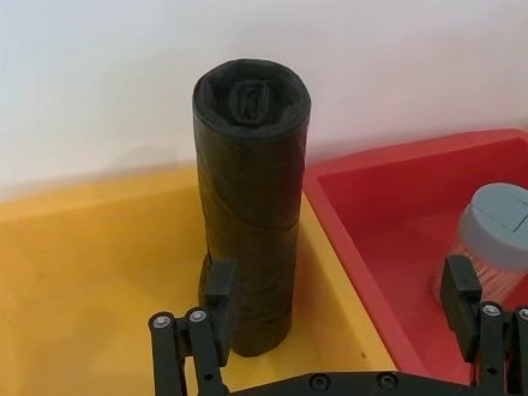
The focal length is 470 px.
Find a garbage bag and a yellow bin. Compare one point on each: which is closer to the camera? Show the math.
Garbage bag: at (251, 198), depth ≈ 18.2 cm
Yellow bin: at (52, 336), depth ≈ 26.4 cm
Comparison: 18.2 < 26.4
Answer: garbage bag
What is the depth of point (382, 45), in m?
0.263
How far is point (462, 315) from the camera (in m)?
0.151
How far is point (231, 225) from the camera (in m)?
0.195
